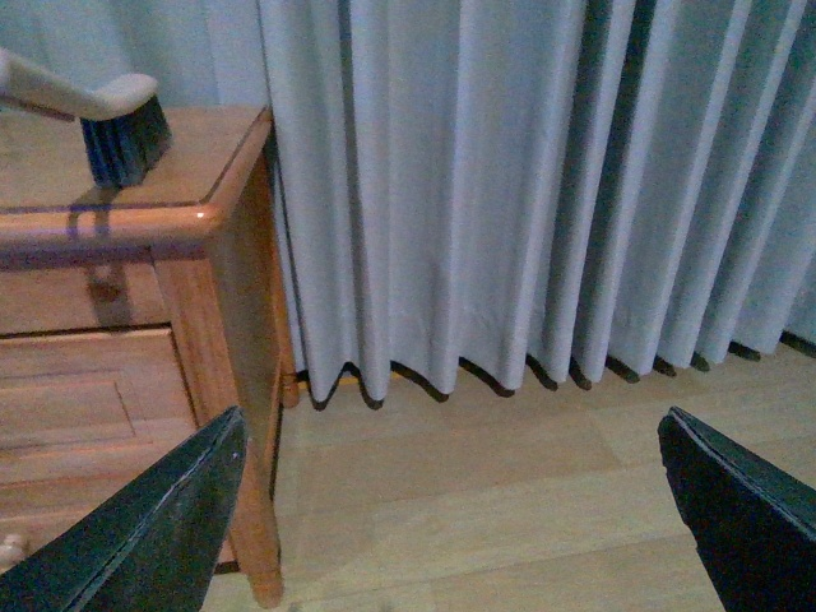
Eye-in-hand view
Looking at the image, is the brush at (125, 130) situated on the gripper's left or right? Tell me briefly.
Relative to the end effector, the brush at (125, 130) falls on the left.

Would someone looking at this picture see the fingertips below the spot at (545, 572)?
No.

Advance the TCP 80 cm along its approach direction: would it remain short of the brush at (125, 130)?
no

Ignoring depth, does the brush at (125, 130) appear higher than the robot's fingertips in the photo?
Yes.

